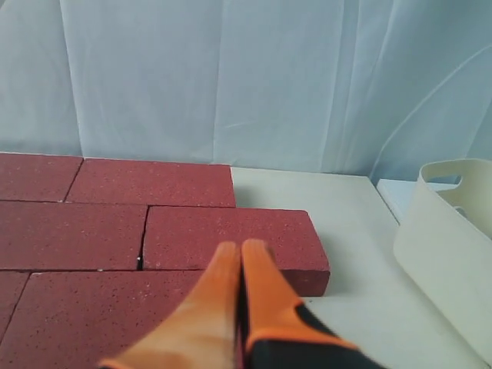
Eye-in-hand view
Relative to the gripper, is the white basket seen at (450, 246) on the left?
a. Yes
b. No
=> b
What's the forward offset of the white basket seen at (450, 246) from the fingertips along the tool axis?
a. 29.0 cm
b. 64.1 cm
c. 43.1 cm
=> a
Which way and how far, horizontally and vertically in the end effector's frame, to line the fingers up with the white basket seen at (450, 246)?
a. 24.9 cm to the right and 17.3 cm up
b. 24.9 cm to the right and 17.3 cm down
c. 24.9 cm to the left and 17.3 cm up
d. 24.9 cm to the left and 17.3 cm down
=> b
